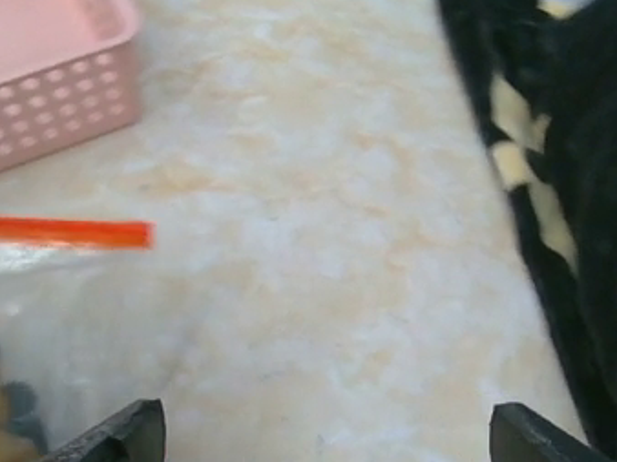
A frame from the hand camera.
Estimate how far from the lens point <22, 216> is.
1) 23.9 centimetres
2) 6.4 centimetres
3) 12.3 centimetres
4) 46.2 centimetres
4) 46.2 centimetres
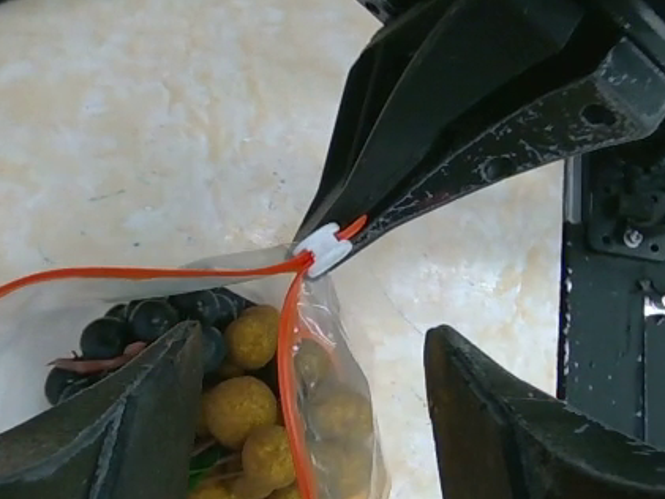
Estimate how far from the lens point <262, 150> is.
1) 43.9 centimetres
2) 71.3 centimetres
1) 43.9 centimetres
